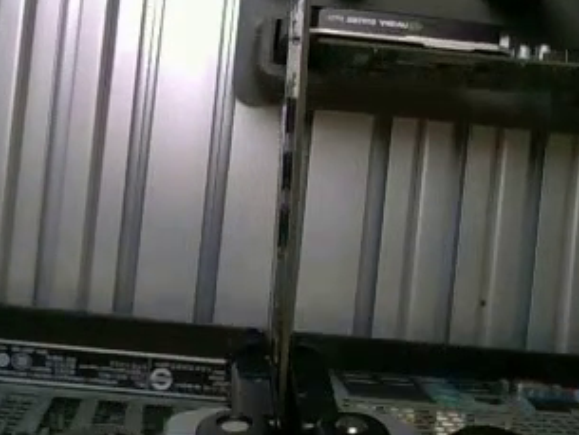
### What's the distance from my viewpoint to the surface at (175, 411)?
336 mm

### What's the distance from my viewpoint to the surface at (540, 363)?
371 mm

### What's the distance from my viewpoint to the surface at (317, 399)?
129 mm

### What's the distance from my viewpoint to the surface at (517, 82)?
327 mm

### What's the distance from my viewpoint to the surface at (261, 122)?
362 mm

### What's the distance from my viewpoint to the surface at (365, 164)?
370 mm

